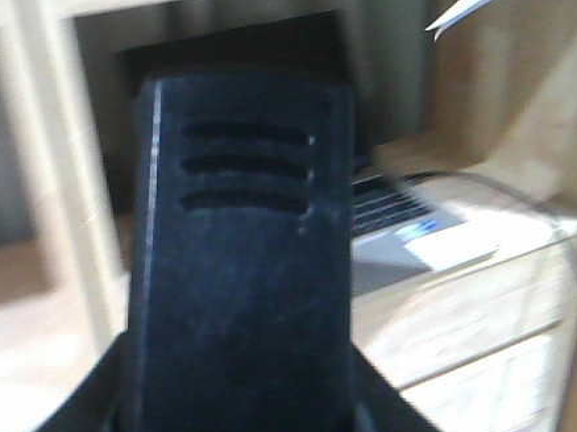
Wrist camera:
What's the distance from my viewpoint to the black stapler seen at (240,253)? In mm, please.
96 millimeters.
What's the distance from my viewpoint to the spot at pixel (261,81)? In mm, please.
101 millimeters.
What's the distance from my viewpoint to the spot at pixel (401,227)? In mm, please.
770 millimeters.
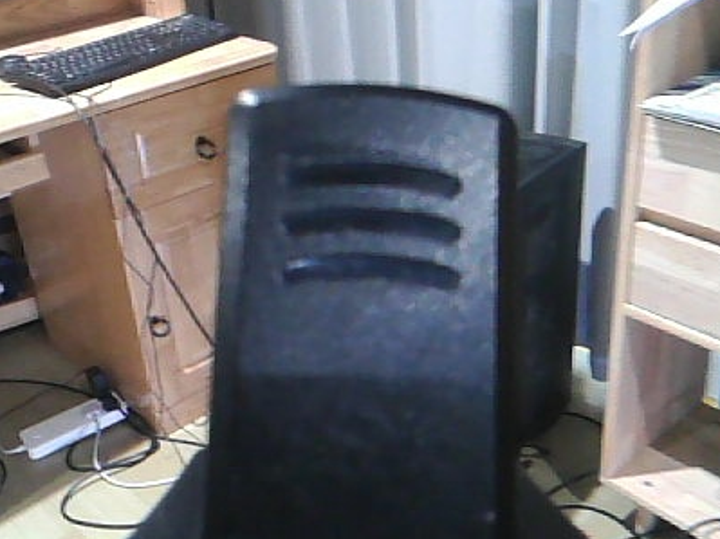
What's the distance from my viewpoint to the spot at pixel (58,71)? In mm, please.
1419 millimeters.
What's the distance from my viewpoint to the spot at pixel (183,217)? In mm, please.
1557 millimeters.
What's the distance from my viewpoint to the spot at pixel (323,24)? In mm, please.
2144 millimeters.
